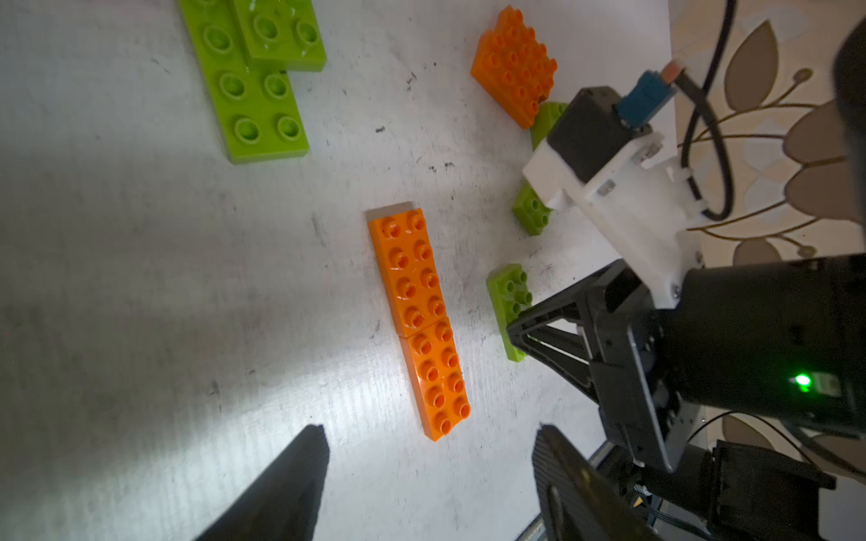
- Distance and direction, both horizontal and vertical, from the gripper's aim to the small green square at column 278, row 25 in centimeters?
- Left: 5.9 cm; up: 11.4 cm.
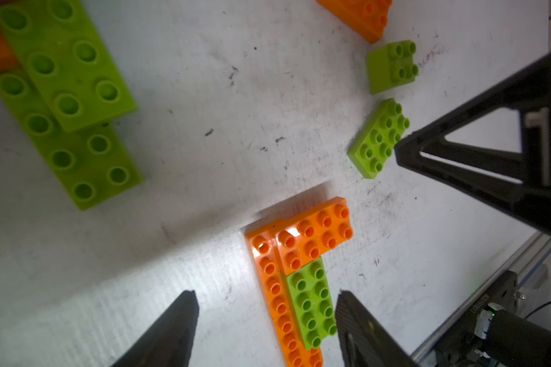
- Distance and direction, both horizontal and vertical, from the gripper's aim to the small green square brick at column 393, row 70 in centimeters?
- Right: 10.0 cm; up: 9.0 cm.
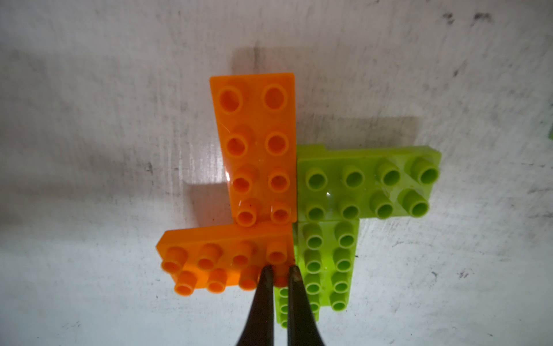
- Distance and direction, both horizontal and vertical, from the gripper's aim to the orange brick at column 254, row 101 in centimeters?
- Left: 1.0 cm; up: 7.7 cm.
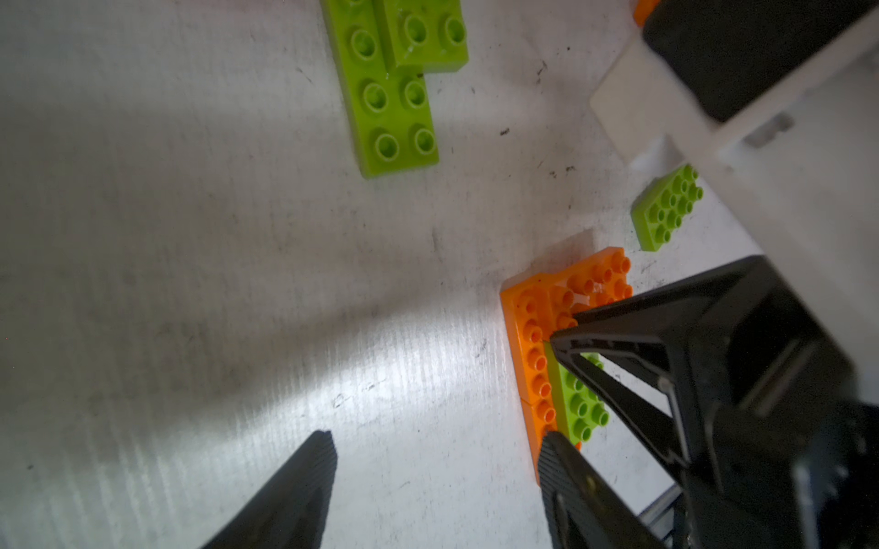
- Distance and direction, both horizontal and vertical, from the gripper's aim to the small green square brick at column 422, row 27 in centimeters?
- Left: 0.5 cm; up: 11.1 cm.
